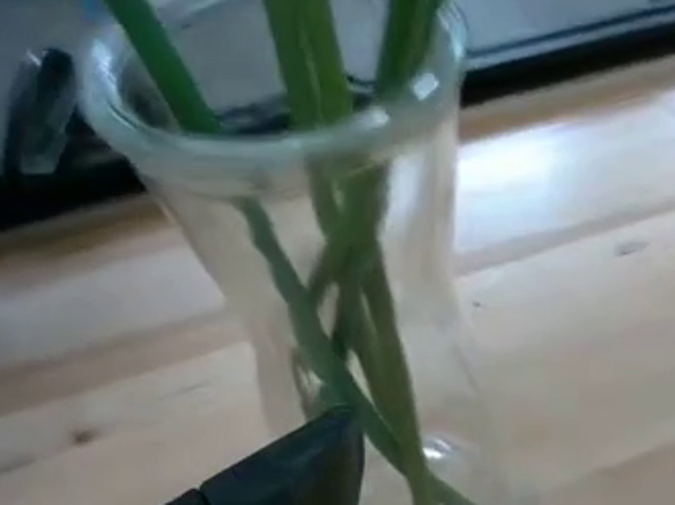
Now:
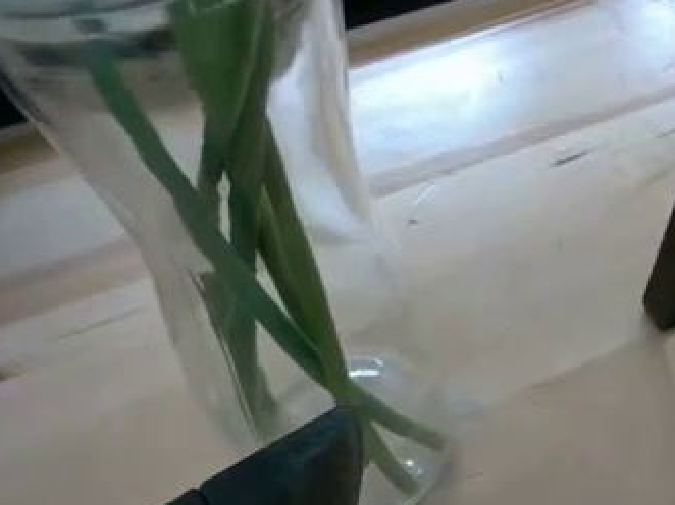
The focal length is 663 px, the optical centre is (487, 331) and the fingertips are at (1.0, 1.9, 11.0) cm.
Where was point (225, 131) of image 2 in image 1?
[341, 250]
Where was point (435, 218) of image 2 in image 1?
[498, 302]
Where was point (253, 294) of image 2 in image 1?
[343, 381]
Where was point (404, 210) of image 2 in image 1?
[468, 293]
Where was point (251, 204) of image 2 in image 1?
[351, 308]
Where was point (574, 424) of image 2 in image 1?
out of view
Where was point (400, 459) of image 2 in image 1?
out of view
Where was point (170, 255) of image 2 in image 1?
[274, 349]
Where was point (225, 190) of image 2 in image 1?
[333, 297]
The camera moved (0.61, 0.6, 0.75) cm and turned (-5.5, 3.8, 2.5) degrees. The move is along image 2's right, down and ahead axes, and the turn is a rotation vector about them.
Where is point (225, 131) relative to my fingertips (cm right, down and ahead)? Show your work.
In image 1: (341, 250)
Lens distortion: small
With the camera's turn undone = (341, 250) rotated by (5.5, -3.8, -2.5) degrees = (286, 190)
Parallax in x = 286 - 225 = 61 px
Pixels from centre = 286 - 487 = -201 px
Depth = (focal length * move right - pixels from centre * move ahead) / parallax = (663 * 0.61 - (-201) * 0.75) / 61 = (404.43 - (-150.75)) / 61 = 555.18 / 61 = 9.1 cm
Right of the camera = (x - centre x) * depth / focal length = (225 - 487) * 9.1 / 663 = -3.6 cm
Down from the camera = (y - centre y) * depth / focal length = (131 - 331) * 9.1 / 663 = -2.7 cm
Offset = (right, down, depth) - fingertips = (-3.6, -2.7, 9.1) - (1.0, 1.9, 11.0) = (-4.6, -4.6, -1.9) cm
Would closing now pinch that exact spot? no
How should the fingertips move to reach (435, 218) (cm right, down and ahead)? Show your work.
In image 1: (498, 302)
Lens distortion: small
With the camera's turn undone = (498, 302) rotated by (5.5, -3.8, -2.5) degrees = (451, 238)
Parallax in y = 238 - 218 = 20 px
Pixels from centre = 238 - 331 = -93 px
Depth = (focal length * move down - pixels from centre * move ahead) / parallax = (663 * 0.6 - (-93) * 0.75) / 20 = (397.8 - (-69.75)) / 20 = 467.55 / 20 = 23.4 cm
Right of the camera = (x - centre x) * depth / focal length = (435 - 487) * 23.4 / 663 = -1.8 cm
Down from the camera = (y - centre y) * depth / focal length = (218 - 331) * 23.4 / 663 = -4.0 cm
Offset = (right, down, depth) - fingertips = (-1.8, -4.0, 23.4) - (1.0, 1.9, 11.0) = (-2.8, -5.9, 12.4) cm
Would closing now pinch that exact spot? no
